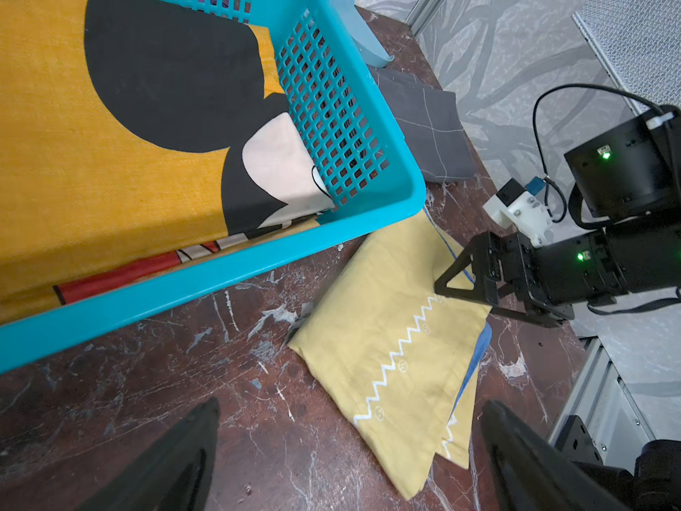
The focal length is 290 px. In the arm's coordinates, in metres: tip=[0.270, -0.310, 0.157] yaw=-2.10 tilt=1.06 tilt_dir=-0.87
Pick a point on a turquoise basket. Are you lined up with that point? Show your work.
Turquoise basket: pixel (339, 110)
Where the gripper would land, going straight down: (243, 416)
Error right in the picture ~ 0.029 m
Error up in the picture ~ 0.237 m
Picture right, in the arm's axes = (cos(yaw), sin(yaw)) = (cos(-2.10), sin(-2.10)) = (-0.505, -0.863)
Picture up, in the arm's axes = (-sin(yaw), cos(yaw)) = (0.863, -0.505)
Move = error right * picture right + error up * picture up = 0.029 * (-0.505, -0.863) + 0.237 * (0.863, -0.505) = (0.190, -0.145) m
New position = tip + move = (0.270, -0.310) + (0.190, -0.145) = (0.460, -0.455) m
Distance to move = sqrt(0.190**2 + (-0.145)**2) = 0.239 m
Lined up (within 0.02 m)? 0.239 >= 0.02, so no
